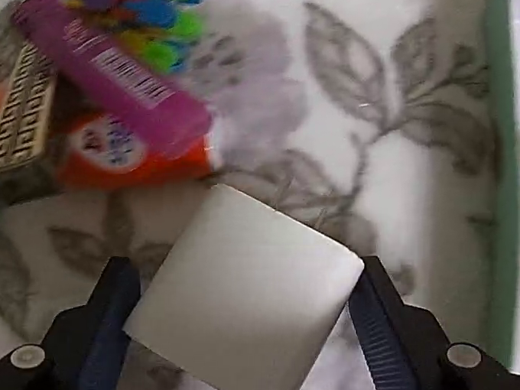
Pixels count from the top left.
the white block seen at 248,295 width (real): 0.039 m
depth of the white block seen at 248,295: 0.098 m
